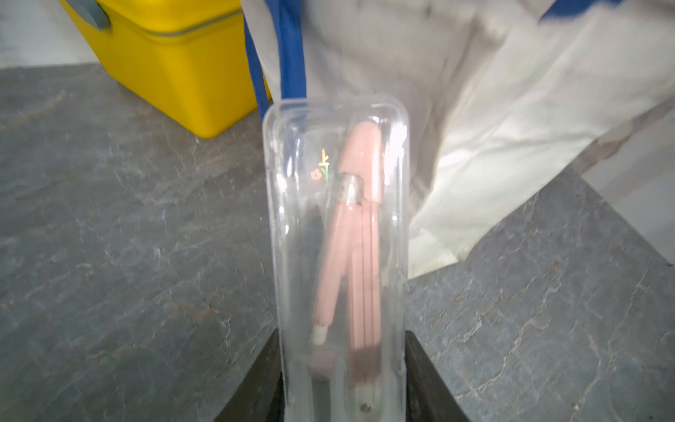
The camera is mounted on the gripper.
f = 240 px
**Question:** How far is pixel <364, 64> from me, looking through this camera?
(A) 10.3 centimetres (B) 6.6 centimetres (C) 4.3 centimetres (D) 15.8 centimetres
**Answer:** A

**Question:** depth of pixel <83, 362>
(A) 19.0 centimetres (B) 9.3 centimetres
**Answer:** A

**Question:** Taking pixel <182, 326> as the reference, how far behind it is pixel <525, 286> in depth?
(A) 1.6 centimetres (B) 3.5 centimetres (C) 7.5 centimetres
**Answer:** C

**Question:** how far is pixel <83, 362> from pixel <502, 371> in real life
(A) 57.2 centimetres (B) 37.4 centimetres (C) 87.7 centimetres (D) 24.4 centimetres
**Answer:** B

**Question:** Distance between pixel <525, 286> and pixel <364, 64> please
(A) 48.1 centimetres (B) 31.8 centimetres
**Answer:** B

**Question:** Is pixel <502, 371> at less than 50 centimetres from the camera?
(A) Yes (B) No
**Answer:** A

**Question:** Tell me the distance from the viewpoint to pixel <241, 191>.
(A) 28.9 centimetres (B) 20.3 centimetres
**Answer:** A

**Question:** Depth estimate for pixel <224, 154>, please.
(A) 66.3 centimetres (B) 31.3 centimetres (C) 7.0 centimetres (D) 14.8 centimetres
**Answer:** B

